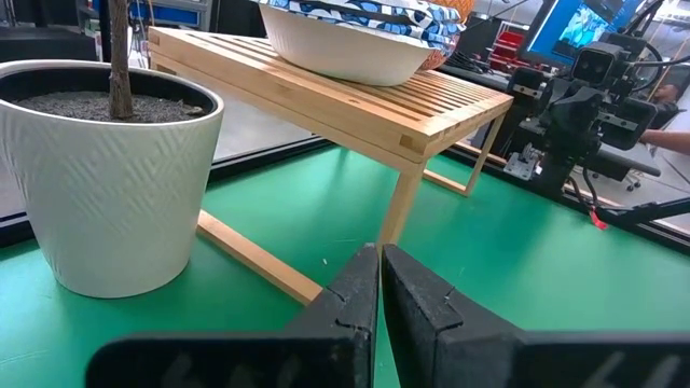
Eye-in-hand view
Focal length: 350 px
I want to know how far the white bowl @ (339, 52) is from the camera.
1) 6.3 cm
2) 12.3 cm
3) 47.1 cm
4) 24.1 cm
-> 4)
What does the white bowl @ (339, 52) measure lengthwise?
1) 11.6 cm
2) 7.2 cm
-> 1)
